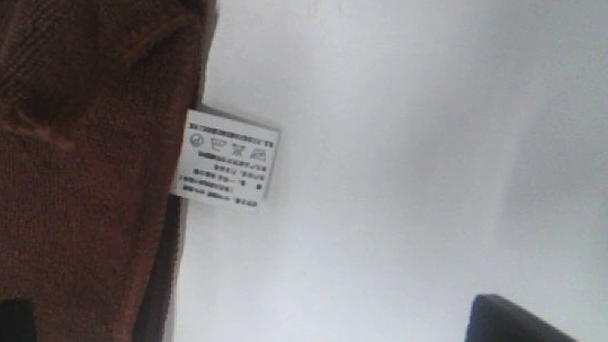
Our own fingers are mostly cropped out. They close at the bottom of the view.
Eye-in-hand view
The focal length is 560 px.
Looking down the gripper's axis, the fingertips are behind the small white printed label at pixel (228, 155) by 52 mm.
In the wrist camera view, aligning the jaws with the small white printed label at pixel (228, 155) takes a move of 5 mm to the left and 25 mm up.
